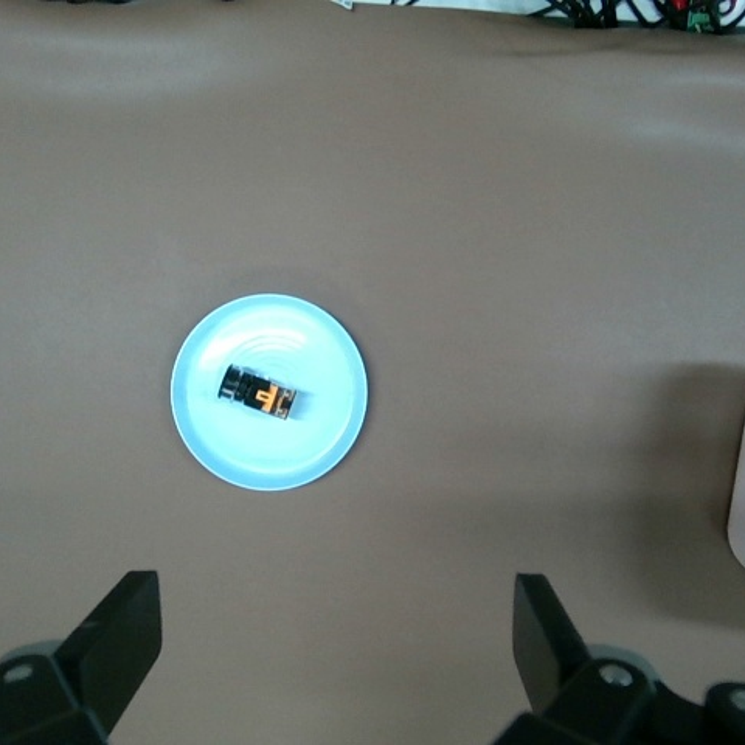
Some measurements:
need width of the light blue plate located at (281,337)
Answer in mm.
185 mm
